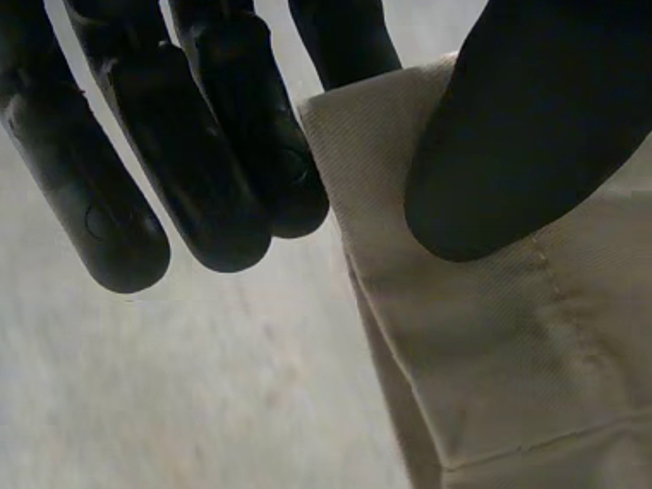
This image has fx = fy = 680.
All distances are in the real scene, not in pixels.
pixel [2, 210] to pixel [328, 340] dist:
53.2 cm
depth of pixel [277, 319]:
86.0 cm
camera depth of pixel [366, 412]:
78.9 cm
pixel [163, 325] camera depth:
86.4 cm
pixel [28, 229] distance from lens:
96.4 cm
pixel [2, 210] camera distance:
98.4 cm
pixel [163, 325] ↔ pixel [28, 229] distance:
27.5 cm
